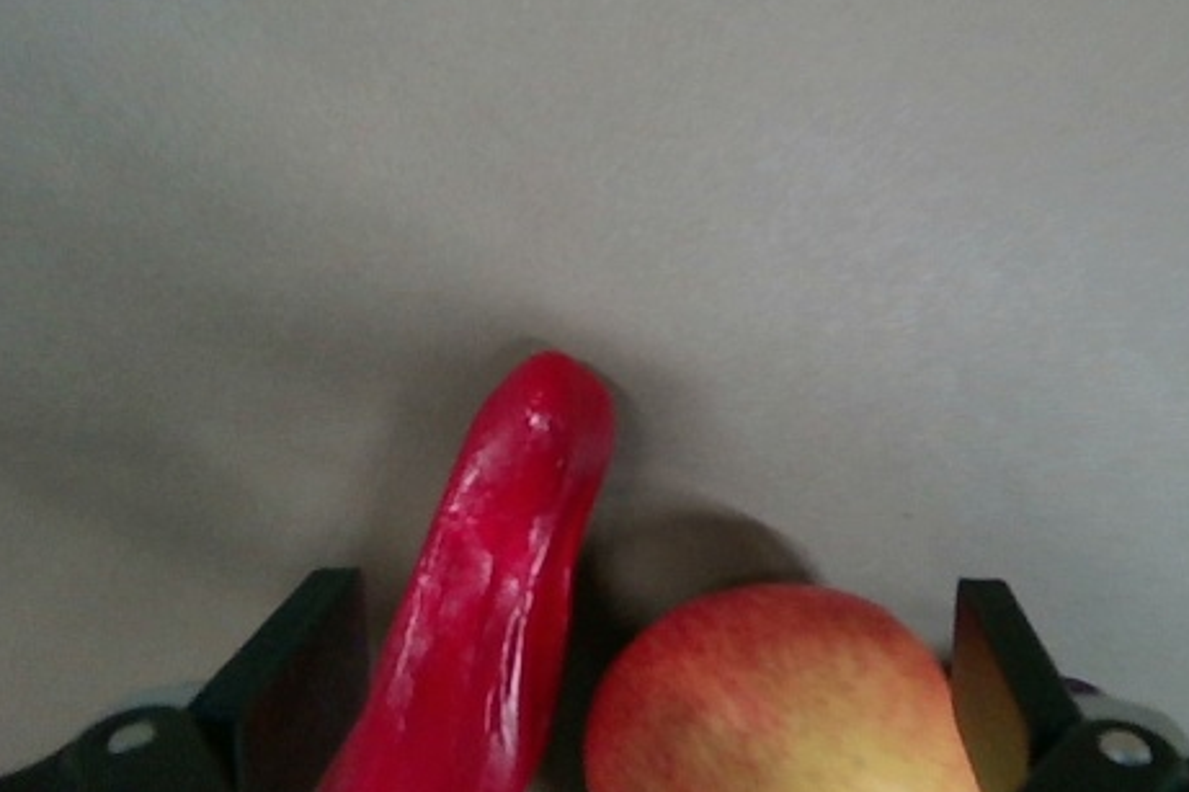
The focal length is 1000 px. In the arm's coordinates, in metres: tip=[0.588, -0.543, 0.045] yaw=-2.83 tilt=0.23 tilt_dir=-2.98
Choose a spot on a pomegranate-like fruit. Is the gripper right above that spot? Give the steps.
Pomegranate-like fruit: at (769, 723)
Going straight down, the gripper lands at: (623, 521)
Error right in the image ≈ 0.018 m
Error up in the image ≈ -0.018 m
Image right, in the arm's axes = (cos(yaw), sin(yaw)) = (cos(-2.83), sin(-2.83)) = (-0.952, -0.307)
Image up, in the arm's axes = (-sin(yaw), cos(yaw)) = (0.307, -0.952)
Move = error right × image right + error up × image up = 0.018 × (-0.952, -0.307) + (-0.018) × (0.307, -0.952) = (-0.023, 0.012) m
New position = tip + move = (0.588, -0.543) + (-0.023, 0.012) = (0.565, -0.531) m
Distance to move = √((-0.023)² + 0.012²) = 0.026 m
Lined up (within 0.02 m)? 0.026 ≥ 0.02, so no
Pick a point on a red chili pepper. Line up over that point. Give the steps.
Red chili pepper: at (470, 623)
Going straight down, the gripper lands at: (623, 521)
Error right in the image ≈ -0.031 m
Error up in the image ≈ -0.004 m
Image right, in the arm's axes = (cos(yaw), sin(yaw)) = (cos(-2.83), sin(-2.83)) = (-0.952, -0.307)
Image up, in the arm's axes = (-sin(yaw), cos(yaw)) = (0.307, -0.952)
Move = error right × image right + error up × image up = -0.031 × (-0.952, -0.307) + (-0.004) × (0.307, -0.952) = (0.028, 0.013) m
New position = tip + move = (0.588, -0.543) + (0.028, 0.013) = (0.616, -0.530) m
Distance to move = √(0.028² + 0.013²) = 0.031 m
Lined up already (within 0.02 m)? 0.031 ≥ 0.02, so no
